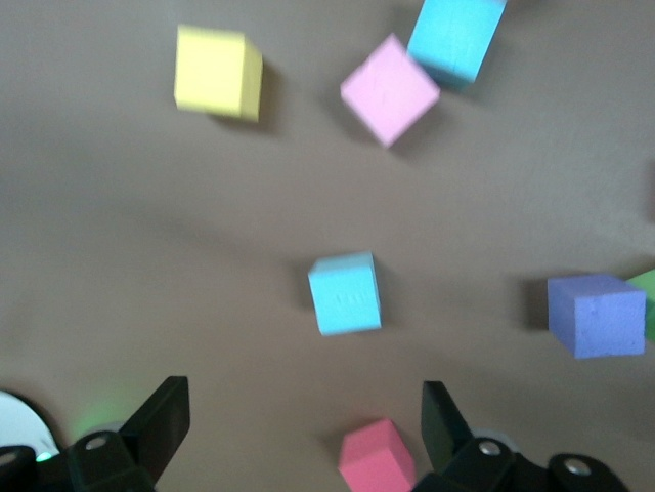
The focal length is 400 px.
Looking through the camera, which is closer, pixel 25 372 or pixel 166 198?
pixel 166 198

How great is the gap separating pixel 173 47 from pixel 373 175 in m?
0.241

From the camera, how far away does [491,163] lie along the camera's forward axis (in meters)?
0.394

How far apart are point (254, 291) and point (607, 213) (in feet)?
1.233

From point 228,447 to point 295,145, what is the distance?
377mm

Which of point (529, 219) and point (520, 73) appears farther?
point (529, 219)

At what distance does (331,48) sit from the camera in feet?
1.267

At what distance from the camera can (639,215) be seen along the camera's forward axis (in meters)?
0.391

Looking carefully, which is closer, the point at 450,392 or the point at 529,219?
the point at 529,219

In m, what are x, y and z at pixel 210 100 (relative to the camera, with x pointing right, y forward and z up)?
(-0.105, 0.345, 0.130)

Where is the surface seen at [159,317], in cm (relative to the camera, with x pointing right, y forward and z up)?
(-20.2, 46.5, -7.9)

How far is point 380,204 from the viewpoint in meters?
0.413

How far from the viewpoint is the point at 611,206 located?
39.1 cm

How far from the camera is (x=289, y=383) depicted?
468mm

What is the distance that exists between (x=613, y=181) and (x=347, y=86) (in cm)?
27.8

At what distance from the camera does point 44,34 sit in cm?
40.8

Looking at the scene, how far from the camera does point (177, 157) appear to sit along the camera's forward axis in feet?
1.387

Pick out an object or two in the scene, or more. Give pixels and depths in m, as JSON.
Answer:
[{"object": "light blue block", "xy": [345, 294], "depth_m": 0.372}]
